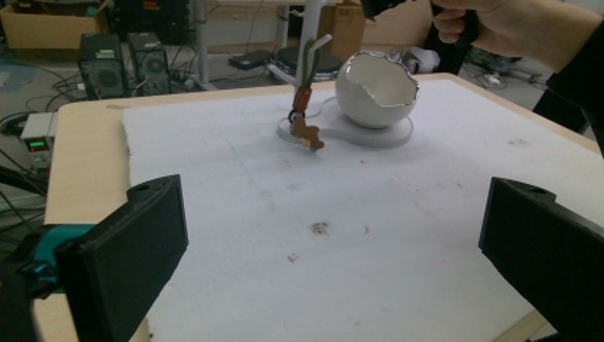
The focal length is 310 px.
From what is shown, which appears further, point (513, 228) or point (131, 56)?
point (131, 56)

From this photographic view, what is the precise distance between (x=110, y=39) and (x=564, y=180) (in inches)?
75.28

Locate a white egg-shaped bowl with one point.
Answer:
(375, 86)

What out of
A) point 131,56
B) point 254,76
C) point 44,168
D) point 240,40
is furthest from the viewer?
point 254,76

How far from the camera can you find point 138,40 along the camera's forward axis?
66.40 inches

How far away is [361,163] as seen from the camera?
1.527 feet

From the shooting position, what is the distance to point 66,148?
16.98 inches

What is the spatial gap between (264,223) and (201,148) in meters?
0.17

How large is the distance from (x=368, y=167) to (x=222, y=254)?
249mm

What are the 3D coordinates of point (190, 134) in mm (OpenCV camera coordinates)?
(-169, -55, 466)

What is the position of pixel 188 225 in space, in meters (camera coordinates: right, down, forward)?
(-0.121, 0.058, 0.330)

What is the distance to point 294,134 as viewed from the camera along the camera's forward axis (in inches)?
18.70

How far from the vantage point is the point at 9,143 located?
1.41 m

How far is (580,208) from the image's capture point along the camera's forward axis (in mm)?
446

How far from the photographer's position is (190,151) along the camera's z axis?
43.2cm

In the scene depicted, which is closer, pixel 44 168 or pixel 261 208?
pixel 261 208

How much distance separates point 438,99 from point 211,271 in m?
0.64

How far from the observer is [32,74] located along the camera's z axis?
6.364 feet
